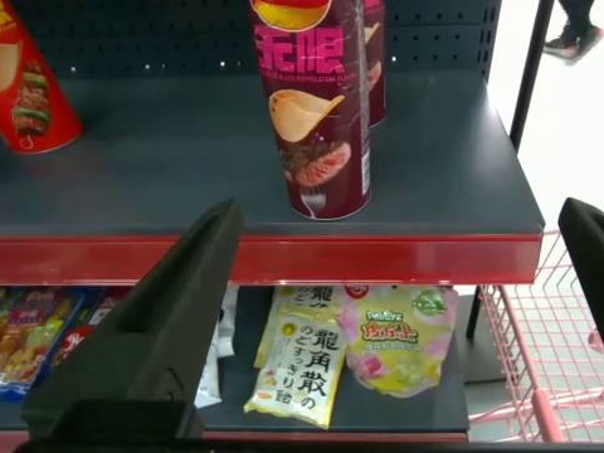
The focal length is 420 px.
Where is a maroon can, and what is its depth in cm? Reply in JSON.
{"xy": [308, 30], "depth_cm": 22.2}
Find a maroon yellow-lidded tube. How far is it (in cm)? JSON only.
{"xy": [11, 83], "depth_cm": 36.9}
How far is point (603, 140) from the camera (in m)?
2.20
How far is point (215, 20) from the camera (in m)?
0.50
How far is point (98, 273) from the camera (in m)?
0.33
